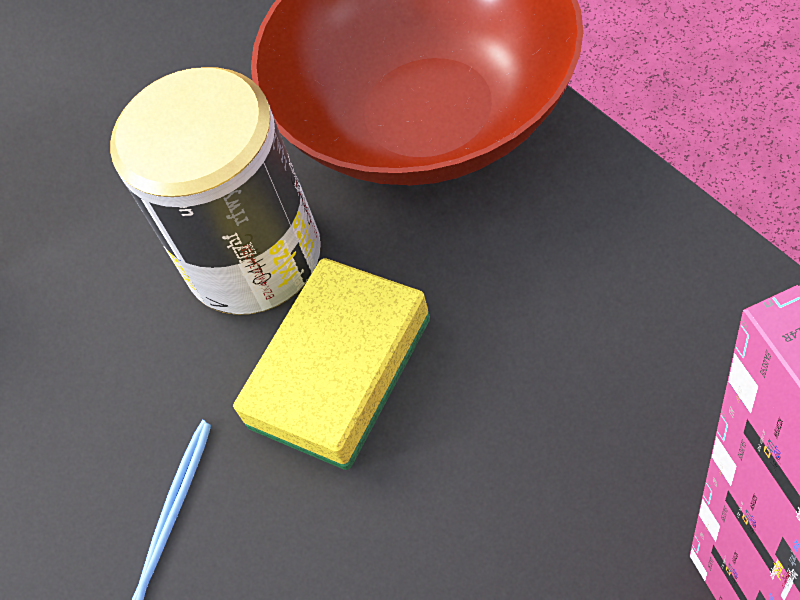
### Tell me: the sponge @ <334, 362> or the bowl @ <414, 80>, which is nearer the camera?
the sponge

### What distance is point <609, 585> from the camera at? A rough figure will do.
roughly 45 centimeters

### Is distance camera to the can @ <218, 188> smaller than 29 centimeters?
no

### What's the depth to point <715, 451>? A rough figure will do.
roughly 36 centimeters

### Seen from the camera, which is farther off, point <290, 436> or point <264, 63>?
point <264, 63>

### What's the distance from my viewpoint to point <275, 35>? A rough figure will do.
roughly 59 centimeters

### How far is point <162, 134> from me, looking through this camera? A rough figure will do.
roughly 48 centimeters

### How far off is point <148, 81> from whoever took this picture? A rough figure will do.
roughly 65 centimeters

